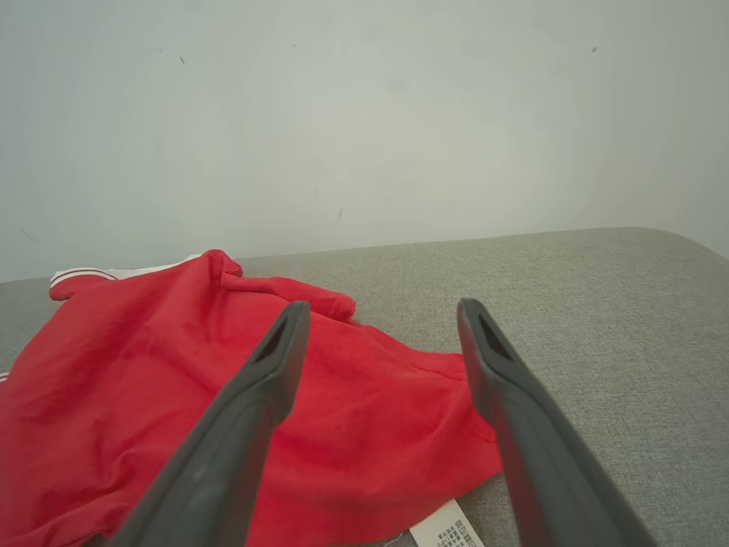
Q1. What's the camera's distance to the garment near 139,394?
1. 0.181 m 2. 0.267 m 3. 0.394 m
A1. 2.

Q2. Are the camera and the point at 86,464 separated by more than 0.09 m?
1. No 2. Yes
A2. 2.

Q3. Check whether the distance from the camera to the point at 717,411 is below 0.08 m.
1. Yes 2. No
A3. 2.

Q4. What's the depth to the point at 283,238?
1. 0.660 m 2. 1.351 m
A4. 1.

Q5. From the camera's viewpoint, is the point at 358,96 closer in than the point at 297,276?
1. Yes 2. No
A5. 2.

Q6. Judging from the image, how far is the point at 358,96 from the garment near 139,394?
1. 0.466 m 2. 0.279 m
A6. 1.

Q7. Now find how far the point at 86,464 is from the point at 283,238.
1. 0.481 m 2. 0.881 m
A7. 1.

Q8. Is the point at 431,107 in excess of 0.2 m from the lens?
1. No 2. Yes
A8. 2.

